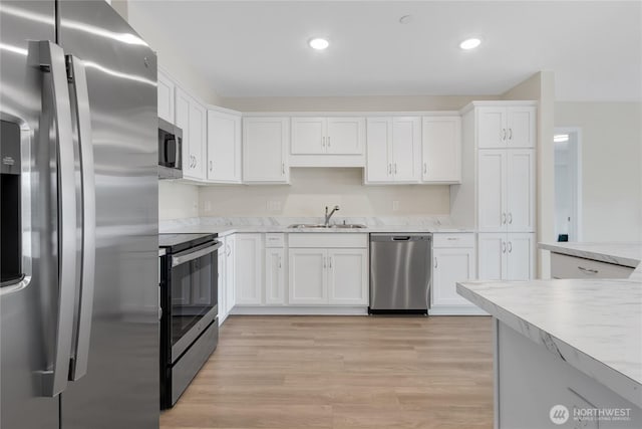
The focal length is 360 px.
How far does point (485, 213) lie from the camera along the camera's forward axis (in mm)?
3811

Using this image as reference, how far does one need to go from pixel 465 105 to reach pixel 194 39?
2962mm

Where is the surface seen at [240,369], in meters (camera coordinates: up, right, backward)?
(-1.08, -0.57, -2.55)

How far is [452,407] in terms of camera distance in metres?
2.05

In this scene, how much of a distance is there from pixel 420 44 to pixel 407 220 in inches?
80.4

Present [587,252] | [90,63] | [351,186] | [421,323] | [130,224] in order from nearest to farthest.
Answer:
1. [90,63]
2. [130,224]
3. [587,252]
4. [421,323]
5. [351,186]

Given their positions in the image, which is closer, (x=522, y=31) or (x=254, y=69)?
(x=522, y=31)

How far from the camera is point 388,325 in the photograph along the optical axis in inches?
138

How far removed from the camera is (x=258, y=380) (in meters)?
2.39

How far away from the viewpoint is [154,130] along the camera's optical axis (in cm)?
137

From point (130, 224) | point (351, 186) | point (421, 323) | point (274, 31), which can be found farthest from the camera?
point (351, 186)

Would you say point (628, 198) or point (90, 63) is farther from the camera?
point (628, 198)

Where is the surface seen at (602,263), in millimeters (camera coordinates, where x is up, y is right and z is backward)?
(-246, 1406, -1816)

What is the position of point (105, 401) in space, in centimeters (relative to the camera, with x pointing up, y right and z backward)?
(-52, -60, -102)

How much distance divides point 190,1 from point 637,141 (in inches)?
225

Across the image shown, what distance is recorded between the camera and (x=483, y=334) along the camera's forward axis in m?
3.28

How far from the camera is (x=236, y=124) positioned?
408cm

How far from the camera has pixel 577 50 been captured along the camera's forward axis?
3.30 meters

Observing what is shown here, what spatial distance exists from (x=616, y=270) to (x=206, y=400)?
2270mm

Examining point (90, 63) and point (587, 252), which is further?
point (587, 252)

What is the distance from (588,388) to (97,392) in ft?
3.76

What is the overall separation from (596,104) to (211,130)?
5.01m

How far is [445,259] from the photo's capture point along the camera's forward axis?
3.82 m
